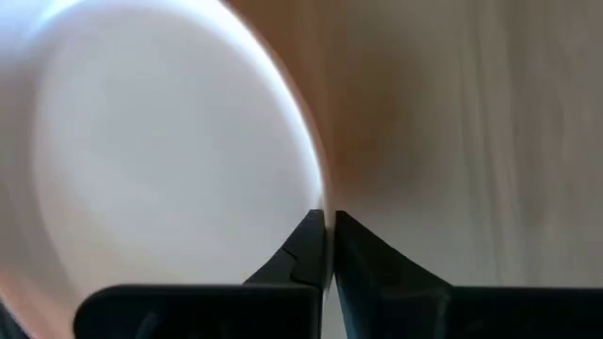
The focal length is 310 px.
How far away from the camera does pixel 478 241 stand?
0.386 ft

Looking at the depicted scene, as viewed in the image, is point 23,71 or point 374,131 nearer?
point 374,131

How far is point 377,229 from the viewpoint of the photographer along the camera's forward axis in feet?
0.413

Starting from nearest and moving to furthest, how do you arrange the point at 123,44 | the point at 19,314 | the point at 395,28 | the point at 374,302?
1. the point at 374,302
2. the point at 395,28
3. the point at 123,44
4. the point at 19,314

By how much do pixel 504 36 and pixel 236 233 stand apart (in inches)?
4.92

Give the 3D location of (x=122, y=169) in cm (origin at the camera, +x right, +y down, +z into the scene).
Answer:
(-8.7, -0.1, 14.5)

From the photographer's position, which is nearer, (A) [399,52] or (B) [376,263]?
(B) [376,263]

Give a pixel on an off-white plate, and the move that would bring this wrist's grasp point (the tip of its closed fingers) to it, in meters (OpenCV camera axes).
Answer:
(161, 161), offset (-0.075, -0.024, 0.030)

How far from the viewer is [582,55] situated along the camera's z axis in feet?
0.316

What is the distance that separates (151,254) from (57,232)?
5.7cm

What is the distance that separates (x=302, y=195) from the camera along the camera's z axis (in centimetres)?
12.0

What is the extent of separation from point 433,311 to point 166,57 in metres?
0.130

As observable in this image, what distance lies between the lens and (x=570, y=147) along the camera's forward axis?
10.3 cm

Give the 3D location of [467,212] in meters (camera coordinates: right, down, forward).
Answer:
(0.063, 0.015, 0.116)

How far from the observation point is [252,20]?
0.117m

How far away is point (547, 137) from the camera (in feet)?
0.341

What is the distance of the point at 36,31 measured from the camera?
5.27 inches
